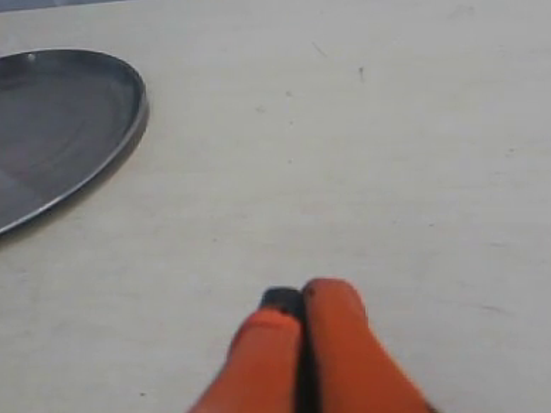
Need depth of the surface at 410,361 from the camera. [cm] Looks like 30.7 cm.
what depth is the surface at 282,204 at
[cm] Its depth is about 40.5 cm.
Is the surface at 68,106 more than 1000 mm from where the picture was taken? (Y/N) N
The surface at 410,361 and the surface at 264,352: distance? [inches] Somewhere around 8.9 in.
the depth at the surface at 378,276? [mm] That's 348 mm.
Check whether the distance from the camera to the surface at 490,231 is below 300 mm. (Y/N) N
